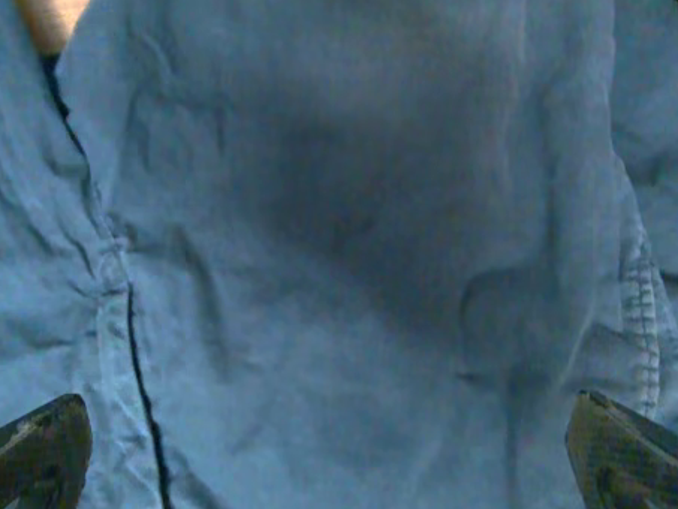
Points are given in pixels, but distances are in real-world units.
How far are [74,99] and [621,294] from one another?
27.6 cm

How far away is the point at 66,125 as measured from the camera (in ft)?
0.771

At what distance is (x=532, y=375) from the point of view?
22.4cm

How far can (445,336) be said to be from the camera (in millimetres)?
232

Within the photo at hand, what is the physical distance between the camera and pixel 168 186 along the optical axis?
0.232 meters

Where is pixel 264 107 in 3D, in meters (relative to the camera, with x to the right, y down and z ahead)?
(-0.037, -0.073, 0.241)

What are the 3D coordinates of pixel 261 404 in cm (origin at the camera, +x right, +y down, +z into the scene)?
(-3.6, 6.9, 22.1)

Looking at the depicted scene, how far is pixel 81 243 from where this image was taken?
22.8cm

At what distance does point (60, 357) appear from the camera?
0.723 ft

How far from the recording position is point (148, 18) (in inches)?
9.39

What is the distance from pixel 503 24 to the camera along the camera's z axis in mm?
239

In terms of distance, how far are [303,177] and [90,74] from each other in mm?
118

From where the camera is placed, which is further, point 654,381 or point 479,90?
point 479,90

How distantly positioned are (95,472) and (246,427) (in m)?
0.071

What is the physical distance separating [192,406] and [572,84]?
235mm

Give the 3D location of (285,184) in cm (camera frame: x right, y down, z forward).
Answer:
(-2.7, -3.4, 23.9)

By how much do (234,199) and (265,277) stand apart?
4.1 cm

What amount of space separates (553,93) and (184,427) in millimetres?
235

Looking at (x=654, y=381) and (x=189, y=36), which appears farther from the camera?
(x=189, y=36)

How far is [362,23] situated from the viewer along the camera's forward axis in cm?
24.1
